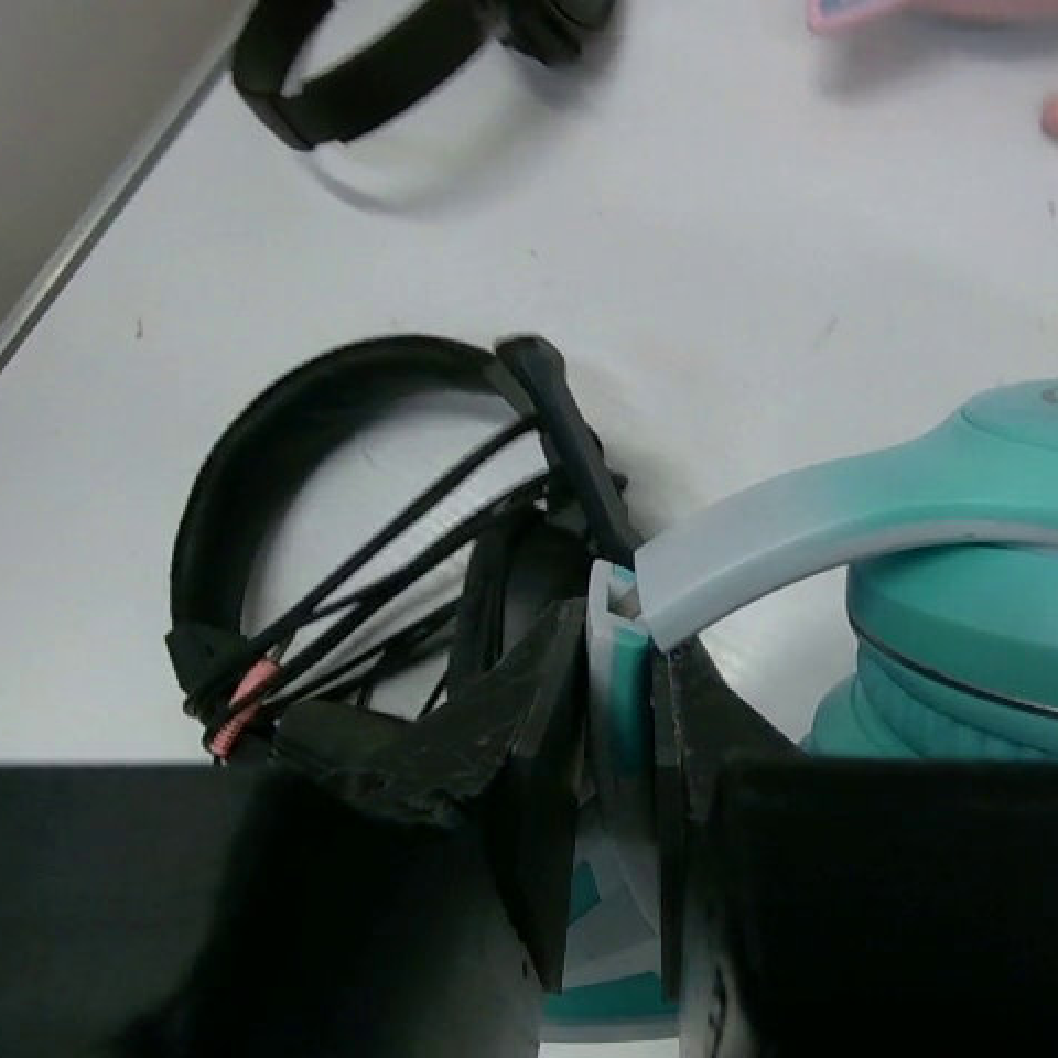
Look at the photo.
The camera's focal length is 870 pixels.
width of the black headphones seen at x=538, y=534 - 11.4 centimetres
